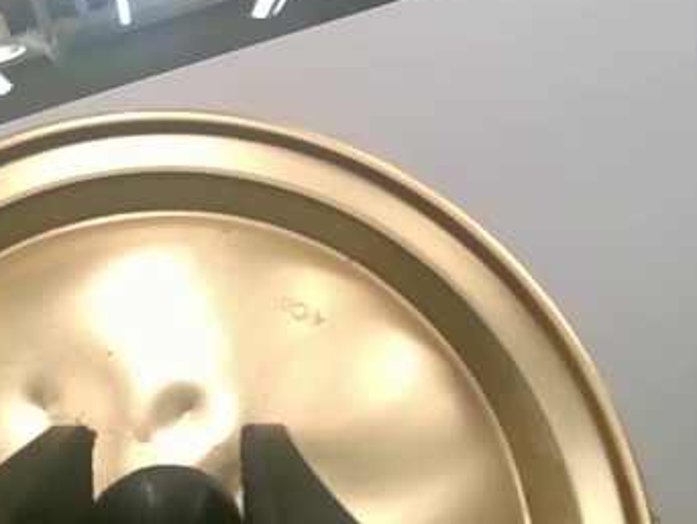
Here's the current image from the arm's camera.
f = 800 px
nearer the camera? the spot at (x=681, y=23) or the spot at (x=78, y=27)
The spot at (x=681, y=23).
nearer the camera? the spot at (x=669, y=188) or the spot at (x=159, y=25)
The spot at (x=669, y=188).
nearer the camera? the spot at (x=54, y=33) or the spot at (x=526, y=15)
The spot at (x=526, y=15).
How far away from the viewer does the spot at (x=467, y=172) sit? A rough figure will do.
50cm.
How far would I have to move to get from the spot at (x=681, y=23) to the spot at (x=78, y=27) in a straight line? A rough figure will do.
435cm.
